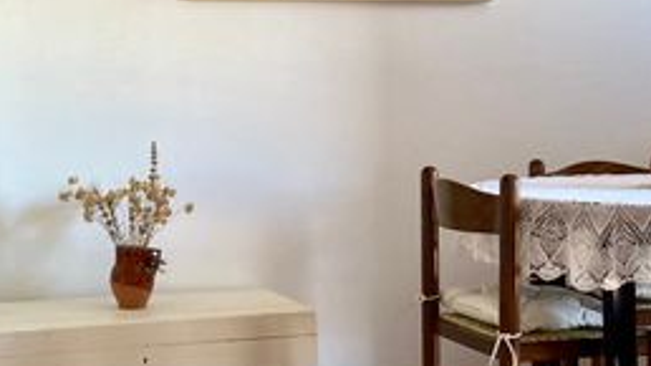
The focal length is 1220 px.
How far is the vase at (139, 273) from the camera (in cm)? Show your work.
Edges: (136, 245), (136, 310)
Physical size ≈ 18.6 cm
Size in pixels = 310 − 245 = 65 px
Distance from the camera = focal length × physical size / size in pixels = 1220 × 18.6 / 65 = 349.1 cm
